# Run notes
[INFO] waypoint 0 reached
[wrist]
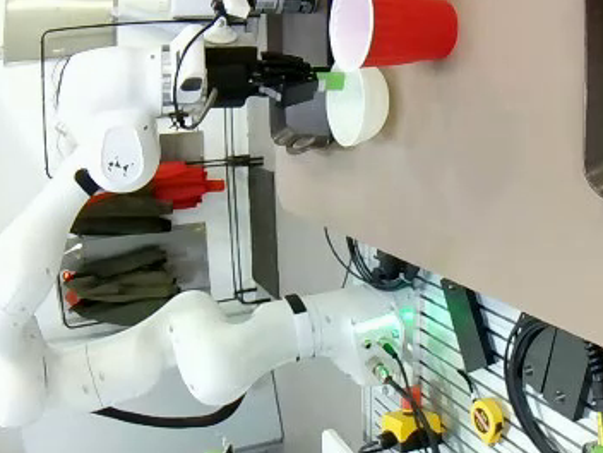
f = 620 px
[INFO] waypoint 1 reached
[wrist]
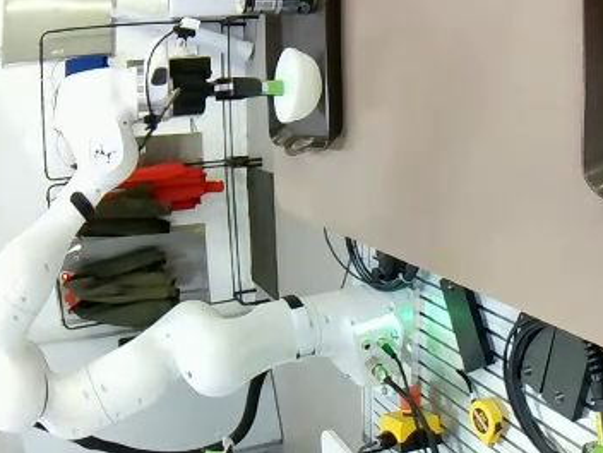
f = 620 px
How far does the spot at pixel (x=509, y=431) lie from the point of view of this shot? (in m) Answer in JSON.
{"result_m": 0.808}
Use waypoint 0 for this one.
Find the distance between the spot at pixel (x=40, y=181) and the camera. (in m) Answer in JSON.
{"result_m": 3.967}
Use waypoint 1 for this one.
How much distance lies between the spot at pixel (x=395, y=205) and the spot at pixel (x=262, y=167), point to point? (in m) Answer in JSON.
{"result_m": 3.775}
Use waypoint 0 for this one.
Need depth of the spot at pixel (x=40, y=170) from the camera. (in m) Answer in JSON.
{"result_m": 3.952}
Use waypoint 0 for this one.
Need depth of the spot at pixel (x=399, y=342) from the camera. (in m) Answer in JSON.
{"result_m": 1.052}
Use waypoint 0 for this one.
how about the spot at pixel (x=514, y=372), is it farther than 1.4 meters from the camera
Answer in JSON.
{"result": false}
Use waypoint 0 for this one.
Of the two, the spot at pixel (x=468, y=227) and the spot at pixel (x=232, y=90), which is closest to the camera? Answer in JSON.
{"result": "spot at pixel (x=468, y=227)"}
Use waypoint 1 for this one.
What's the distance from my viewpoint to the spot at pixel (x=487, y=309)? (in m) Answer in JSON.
{"result_m": 0.853}
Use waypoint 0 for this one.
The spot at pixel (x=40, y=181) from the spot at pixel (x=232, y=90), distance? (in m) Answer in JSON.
{"result_m": 3.655}
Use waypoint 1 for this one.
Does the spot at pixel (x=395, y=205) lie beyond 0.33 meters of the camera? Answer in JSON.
{"result": true}
